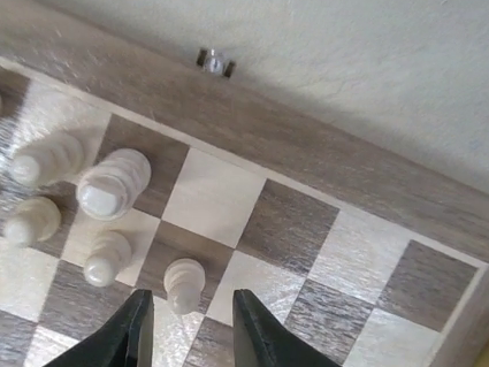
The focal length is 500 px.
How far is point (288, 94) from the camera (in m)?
0.20
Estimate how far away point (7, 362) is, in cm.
20.7
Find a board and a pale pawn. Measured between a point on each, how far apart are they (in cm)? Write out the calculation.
Board: pixel (299, 220), depth ≈ 19.1 cm
Pale pawn: pixel (184, 284), depth ≈ 19.2 cm
Difference in the image plane ≈ 5.0 cm
Depth difference = 19.2 - 19.1 = 0.1 cm
Total distance = sqrt(difference in the image plane^2 + depth difference^2) = sqrt(5.0^2 + 0.1^2) = 5.0 cm
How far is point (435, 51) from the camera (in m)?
0.20
